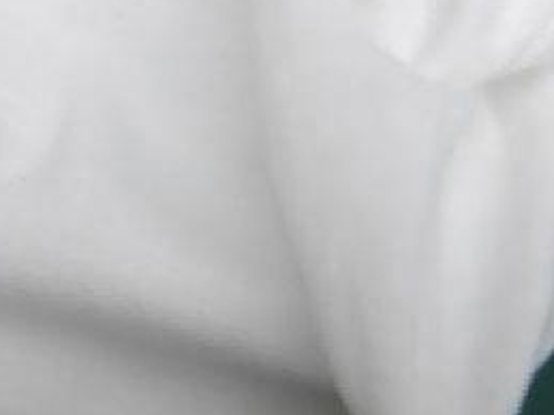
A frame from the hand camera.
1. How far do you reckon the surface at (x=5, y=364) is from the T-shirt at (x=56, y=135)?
The vector from the surface at (x=5, y=364) to the T-shirt at (x=56, y=135) has a length of 4.1 centimetres.
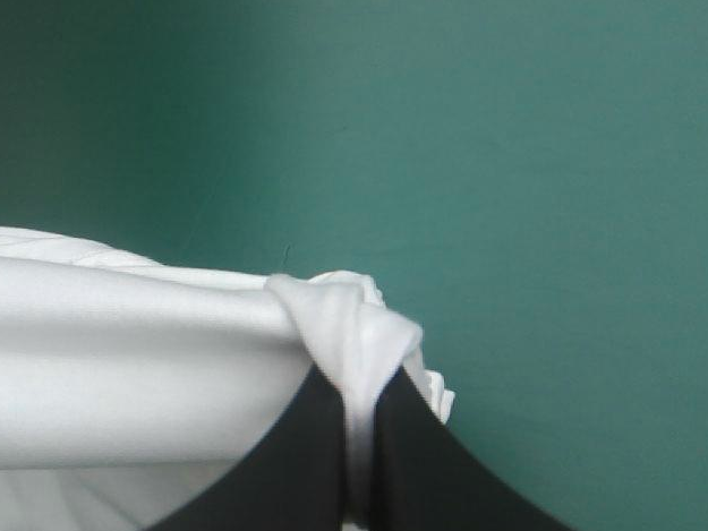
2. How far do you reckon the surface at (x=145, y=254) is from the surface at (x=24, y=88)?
The vector from the surface at (x=145, y=254) to the surface at (x=24, y=88) has a length of 10.7 centimetres.
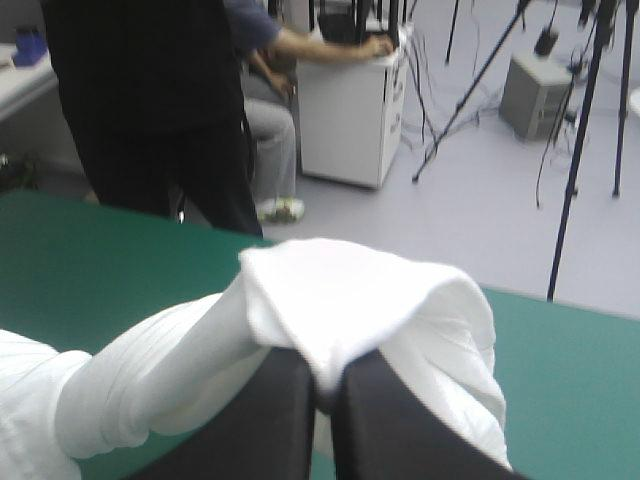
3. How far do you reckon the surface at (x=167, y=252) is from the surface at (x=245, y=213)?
The vector from the surface at (x=167, y=252) to the surface at (x=245, y=213) has a length of 51.2 centimetres.
